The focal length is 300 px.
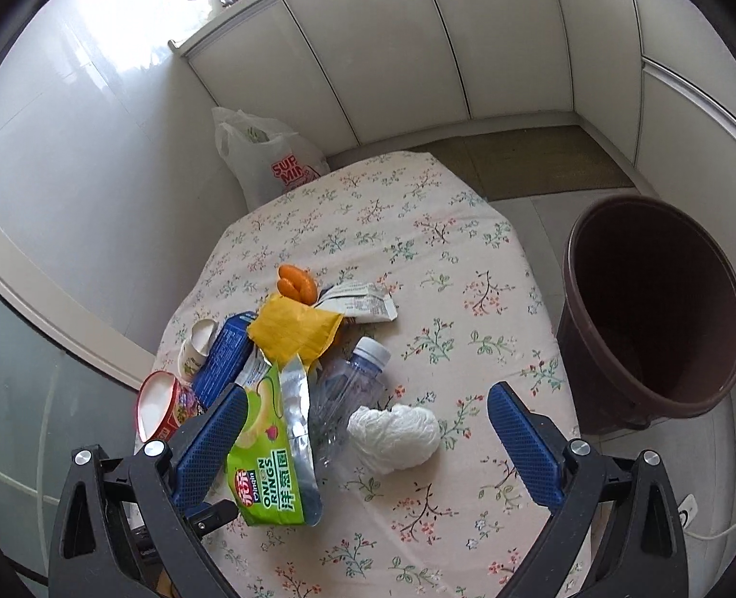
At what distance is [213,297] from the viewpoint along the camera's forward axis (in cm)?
47.2

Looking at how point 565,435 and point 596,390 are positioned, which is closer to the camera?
point 565,435

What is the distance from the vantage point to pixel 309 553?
7.73 inches

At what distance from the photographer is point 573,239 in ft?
0.793

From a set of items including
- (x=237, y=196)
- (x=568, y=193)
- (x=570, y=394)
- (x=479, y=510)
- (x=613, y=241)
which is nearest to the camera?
(x=479, y=510)

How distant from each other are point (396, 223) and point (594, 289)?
315 millimetres

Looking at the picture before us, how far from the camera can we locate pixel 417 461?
0.203m

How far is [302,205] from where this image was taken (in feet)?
1.698

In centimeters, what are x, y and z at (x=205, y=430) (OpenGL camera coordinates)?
(-5.3, -4.3, -7.9)

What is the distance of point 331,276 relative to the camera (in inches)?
14.87

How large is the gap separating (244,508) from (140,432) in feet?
0.598

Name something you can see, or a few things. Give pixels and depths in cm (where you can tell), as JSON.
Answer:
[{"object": "crumpled tissue", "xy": [393, 438], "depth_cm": 19.9}, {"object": "brown trash bin", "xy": [652, 308]}]

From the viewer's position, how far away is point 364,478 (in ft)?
0.744

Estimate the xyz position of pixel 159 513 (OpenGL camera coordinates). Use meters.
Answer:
(-0.049, -0.049, -0.041)

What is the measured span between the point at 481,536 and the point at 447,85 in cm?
105.7

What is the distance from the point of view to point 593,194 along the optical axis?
0.591 meters

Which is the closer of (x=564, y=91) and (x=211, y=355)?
(x=211, y=355)

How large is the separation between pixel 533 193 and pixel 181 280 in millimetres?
970
